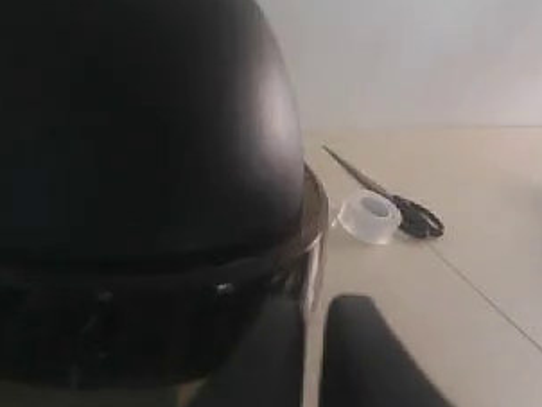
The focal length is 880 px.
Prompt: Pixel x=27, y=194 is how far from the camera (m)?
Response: 0.282 metres.

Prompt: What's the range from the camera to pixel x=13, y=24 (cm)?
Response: 29.3 centimetres.

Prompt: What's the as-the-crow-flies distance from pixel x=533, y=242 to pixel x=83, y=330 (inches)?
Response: 37.8 inches.

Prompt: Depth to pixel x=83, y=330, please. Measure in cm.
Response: 28.8 centimetres.

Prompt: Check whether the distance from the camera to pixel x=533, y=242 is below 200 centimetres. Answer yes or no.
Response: Yes.

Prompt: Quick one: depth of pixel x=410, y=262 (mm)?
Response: 998 millimetres.

